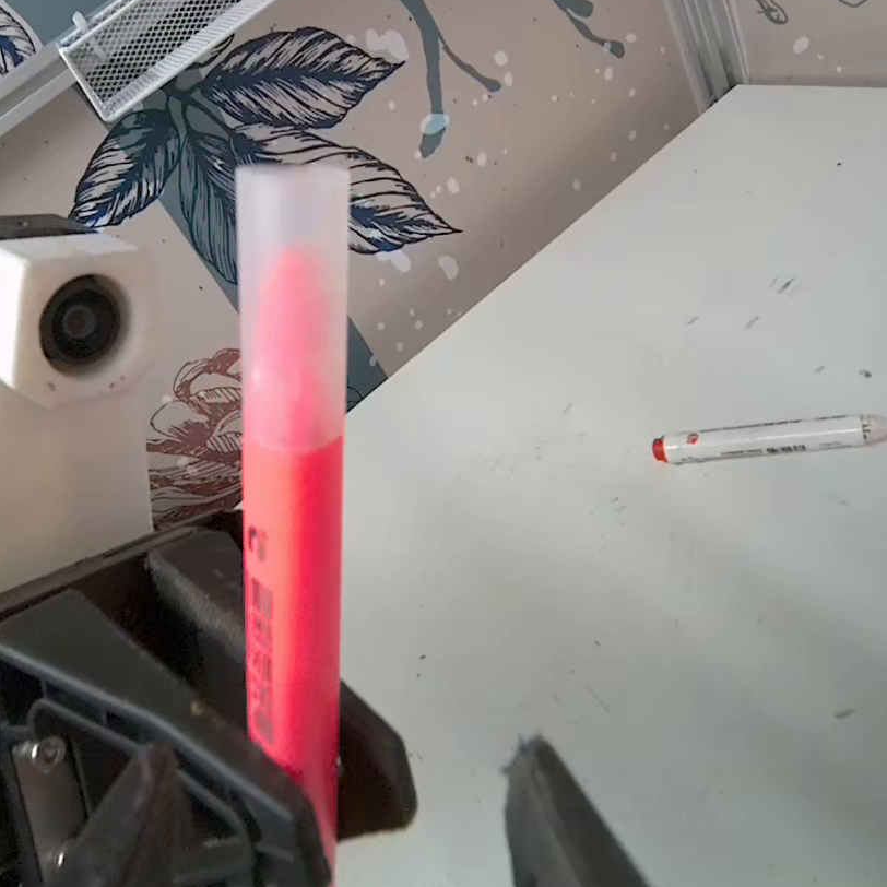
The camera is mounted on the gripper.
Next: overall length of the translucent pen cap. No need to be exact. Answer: 36 millimetres
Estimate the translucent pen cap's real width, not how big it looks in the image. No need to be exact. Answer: 14 millimetres
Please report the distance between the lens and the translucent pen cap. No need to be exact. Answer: 95 millimetres
